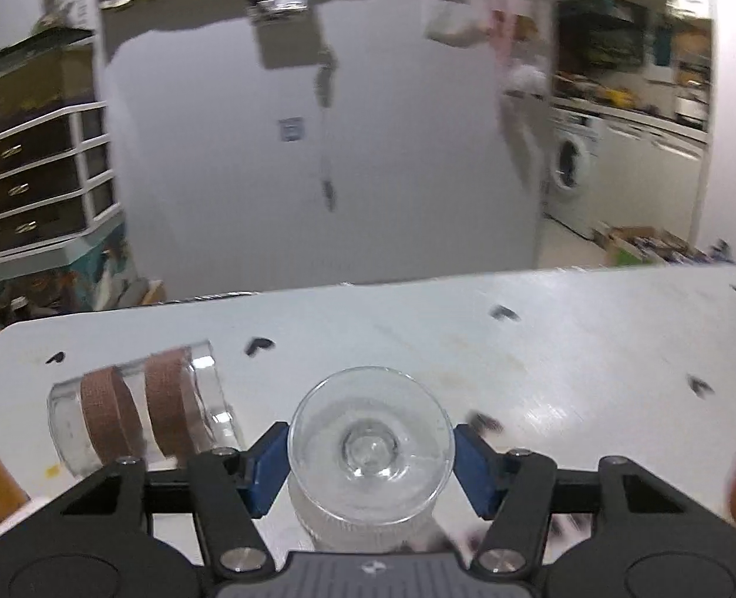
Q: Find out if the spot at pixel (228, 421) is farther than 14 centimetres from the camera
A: yes
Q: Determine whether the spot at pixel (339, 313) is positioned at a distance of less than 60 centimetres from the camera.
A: yes
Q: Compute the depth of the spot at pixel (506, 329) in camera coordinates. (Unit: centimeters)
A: roughly 43.1 centimetres
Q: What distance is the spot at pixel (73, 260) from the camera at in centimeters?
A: roughly 77.8 centimetres
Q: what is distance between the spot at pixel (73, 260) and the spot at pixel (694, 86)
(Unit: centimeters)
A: roughly 271.3 centimetres
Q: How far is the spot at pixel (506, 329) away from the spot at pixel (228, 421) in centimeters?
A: roughly 28.1 centimetres
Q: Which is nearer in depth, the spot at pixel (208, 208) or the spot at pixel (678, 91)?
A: the spot at pixel (208, 208)
